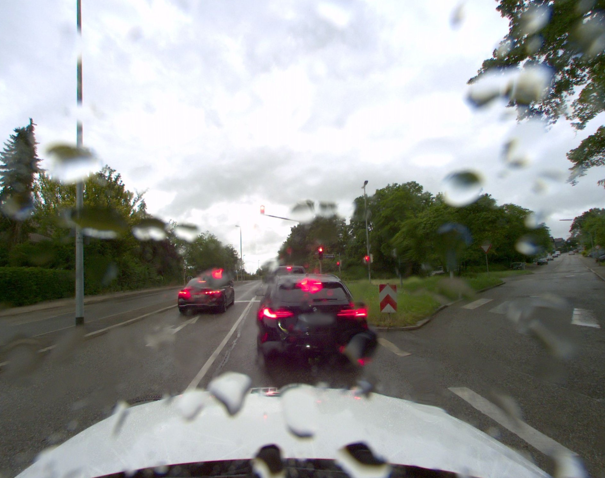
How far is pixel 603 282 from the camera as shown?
2076 centimetres

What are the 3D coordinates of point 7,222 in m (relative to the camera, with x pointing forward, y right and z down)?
(23.84, -24.81, -1.41)

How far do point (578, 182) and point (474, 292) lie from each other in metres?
15.6

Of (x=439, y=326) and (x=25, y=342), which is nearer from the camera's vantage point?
(x=25, y=342)

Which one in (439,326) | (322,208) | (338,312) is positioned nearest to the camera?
(338,312)

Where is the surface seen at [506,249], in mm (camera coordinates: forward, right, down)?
(61855, 37407, 2186)

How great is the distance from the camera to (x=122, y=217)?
2590 centimetres

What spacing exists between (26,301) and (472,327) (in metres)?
21.8

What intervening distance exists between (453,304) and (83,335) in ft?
41.1

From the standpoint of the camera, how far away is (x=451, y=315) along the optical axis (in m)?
9.90

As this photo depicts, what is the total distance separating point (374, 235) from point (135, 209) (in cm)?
3204

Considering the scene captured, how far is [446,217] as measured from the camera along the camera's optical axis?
1903cm

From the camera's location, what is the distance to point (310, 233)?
65.7m

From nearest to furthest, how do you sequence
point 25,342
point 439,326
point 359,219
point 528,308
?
1. point 25,342
2. point 439,326
3. point 528,308
4. point 359,219

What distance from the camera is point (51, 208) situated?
22045mm

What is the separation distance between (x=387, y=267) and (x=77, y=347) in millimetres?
49391

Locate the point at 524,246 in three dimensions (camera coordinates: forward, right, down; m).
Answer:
(61.58, 40.37, 1.79)

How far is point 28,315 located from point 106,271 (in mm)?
13632

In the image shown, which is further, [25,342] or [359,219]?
[359,219]

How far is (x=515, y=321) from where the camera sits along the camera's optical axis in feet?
28.2

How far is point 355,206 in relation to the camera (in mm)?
54494

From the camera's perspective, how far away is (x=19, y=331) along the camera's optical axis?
8474 millimetres

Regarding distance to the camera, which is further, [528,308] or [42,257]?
[42,257]
